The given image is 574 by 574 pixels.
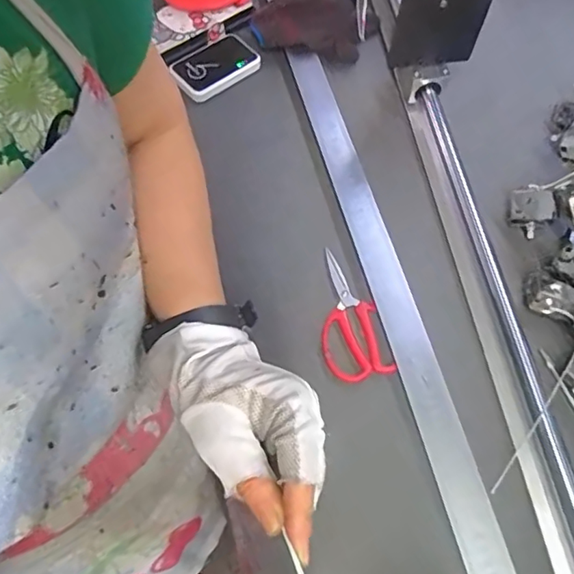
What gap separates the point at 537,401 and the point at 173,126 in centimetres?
37.5

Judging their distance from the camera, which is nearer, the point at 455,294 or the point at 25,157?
the point at 25,157

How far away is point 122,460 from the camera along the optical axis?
1.275 feet

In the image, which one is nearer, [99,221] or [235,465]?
[99,221]

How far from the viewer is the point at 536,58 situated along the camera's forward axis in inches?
28.88

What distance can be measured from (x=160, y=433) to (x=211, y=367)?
130 millimetres

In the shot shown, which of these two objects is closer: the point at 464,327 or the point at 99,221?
the point at 99,221

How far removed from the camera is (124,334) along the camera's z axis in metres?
0.34

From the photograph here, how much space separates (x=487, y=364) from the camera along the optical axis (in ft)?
1.68

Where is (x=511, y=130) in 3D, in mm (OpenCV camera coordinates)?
(293, -205, 689)

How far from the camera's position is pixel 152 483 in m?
0.42

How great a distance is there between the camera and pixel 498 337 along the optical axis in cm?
50.9

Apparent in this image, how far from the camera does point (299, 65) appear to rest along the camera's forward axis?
2.178 feet

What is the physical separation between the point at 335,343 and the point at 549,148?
0.37 metres

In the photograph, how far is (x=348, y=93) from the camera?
65.7 centimetres

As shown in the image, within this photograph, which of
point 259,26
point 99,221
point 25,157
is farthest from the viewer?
point 259,26

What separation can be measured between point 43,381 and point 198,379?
0.08 metres

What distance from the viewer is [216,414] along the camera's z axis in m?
0.29

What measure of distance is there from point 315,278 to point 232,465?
0.29 m

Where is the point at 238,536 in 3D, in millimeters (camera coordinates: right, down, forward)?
(-39, 201, 444)

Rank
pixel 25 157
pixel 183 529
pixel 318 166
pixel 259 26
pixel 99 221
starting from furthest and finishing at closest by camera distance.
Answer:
pixel 259 26 > pixel 318 166 > pixel 183 529 > pixel 99 221 > pixel 25 157

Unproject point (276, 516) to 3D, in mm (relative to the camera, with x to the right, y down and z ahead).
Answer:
(-5, 115, 274)

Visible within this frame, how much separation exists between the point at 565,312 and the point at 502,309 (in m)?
0.06
